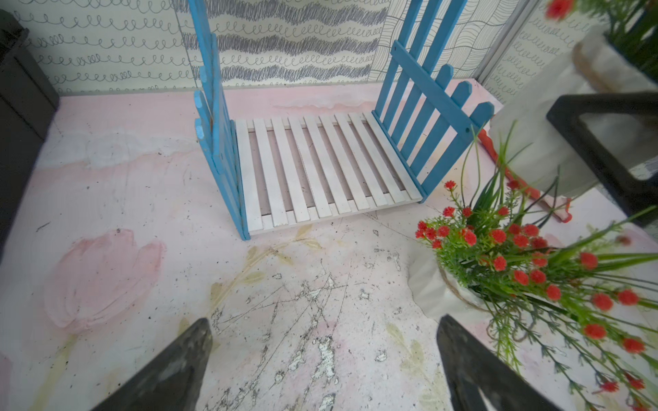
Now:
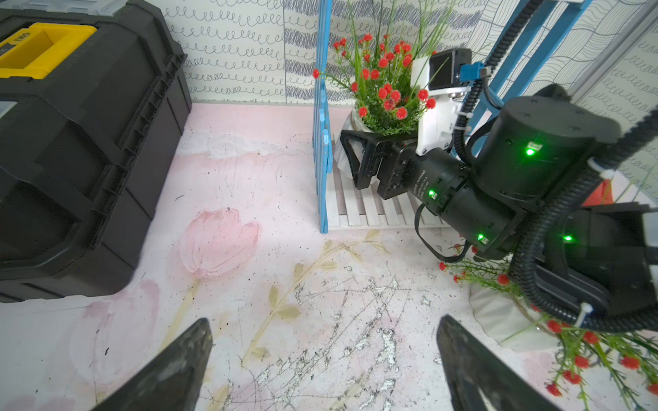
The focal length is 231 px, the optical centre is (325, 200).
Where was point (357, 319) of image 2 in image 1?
[290, 334]
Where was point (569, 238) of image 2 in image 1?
moved
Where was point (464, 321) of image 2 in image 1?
[404, 307]
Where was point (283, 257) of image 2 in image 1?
[195, 279]
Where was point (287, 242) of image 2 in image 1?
[199, 259]
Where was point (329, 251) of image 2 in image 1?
[254, 260]
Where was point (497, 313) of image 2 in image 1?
[433, 295]
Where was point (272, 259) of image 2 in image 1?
[181, 284]
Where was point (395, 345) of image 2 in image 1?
[334, 353]
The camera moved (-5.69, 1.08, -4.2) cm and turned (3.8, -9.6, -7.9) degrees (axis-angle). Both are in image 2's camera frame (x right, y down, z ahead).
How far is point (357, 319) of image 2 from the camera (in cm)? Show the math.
Match in image 1: (290, 334)
Lens distortion: small, but non-square pixels can throw off triangulation
Estimated depth ≈ 29.0 cm
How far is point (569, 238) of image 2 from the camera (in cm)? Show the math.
Match in image 1: it moved, so can't triangulate
Estimated depth ≈ 18.0 cm
